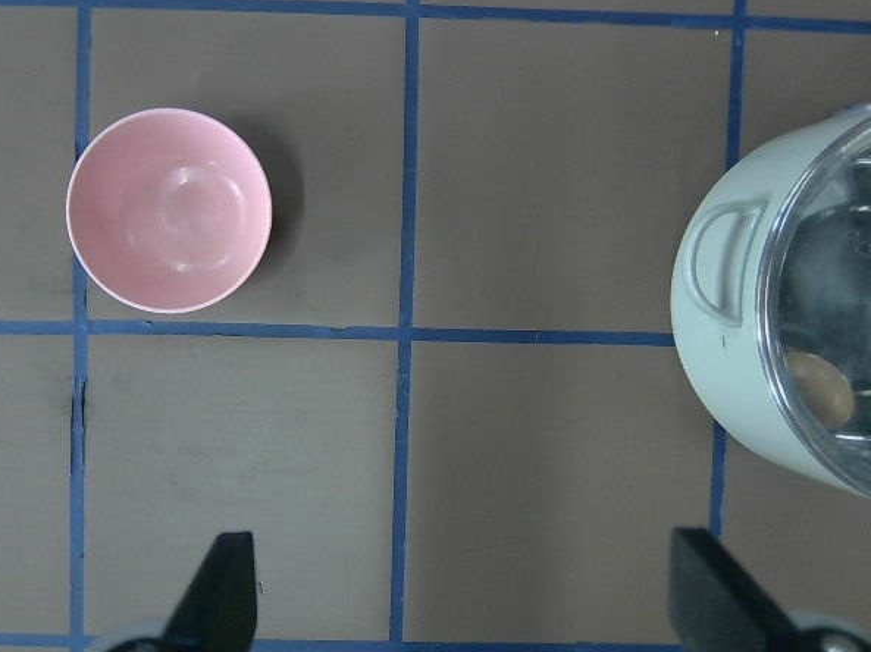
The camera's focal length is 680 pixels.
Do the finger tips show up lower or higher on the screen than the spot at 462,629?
higher

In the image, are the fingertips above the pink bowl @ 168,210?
no

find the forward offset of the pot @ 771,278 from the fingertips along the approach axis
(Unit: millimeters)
around 219 mm

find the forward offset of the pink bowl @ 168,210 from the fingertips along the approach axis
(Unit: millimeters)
around 346 mm

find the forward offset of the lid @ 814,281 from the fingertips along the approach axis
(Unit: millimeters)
around 321 mm

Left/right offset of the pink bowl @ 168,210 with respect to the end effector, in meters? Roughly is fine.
0.19 m left

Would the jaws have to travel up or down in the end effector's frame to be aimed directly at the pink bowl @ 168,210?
up

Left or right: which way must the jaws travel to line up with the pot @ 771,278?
right

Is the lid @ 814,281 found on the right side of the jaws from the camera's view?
yes

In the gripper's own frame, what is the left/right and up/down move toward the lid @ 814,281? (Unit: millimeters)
275 mm right, 38 mm up

